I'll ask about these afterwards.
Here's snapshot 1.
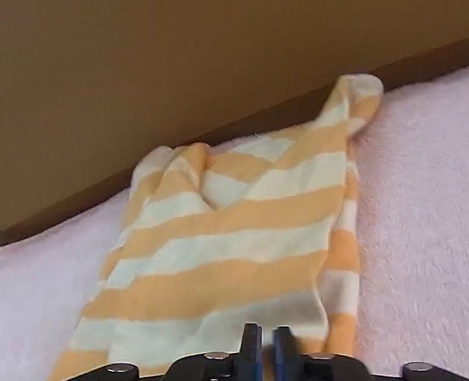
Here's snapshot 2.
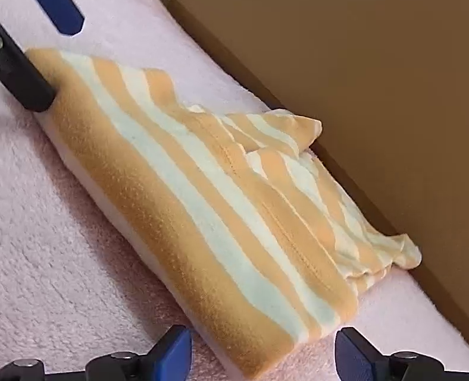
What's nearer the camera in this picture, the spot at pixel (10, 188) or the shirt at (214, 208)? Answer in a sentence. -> Comparing how far the spot at pixel (10, 188) and the shirt at (214, 208) are from the camera, the nearer is the spot at pixel (10, 188).
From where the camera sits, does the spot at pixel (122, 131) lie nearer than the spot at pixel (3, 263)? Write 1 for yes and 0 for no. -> 0
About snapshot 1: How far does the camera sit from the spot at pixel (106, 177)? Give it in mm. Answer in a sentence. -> From where the picture was taken, the spot at pixel (106, 177) is about 449 mm away.
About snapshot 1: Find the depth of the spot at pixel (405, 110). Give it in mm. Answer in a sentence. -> The spot at pixel (405, 110) has a depth from the camera of 288 mm.
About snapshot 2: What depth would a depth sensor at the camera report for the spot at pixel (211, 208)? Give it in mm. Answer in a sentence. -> The spot at pixel (211, 208) is at a depth of 199 mm.
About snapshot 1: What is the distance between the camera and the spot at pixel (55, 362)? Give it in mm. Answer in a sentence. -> Measured from the camera, the spot at pixel (55, 362) is 249 mm away.
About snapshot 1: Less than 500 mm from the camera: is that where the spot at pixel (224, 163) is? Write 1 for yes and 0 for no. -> 1
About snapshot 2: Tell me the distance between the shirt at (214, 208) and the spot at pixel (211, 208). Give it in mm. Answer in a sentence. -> The real-world distance between the shirt at (214, 208) and the spot at pixel (211, 208) is approximately 3 mm.
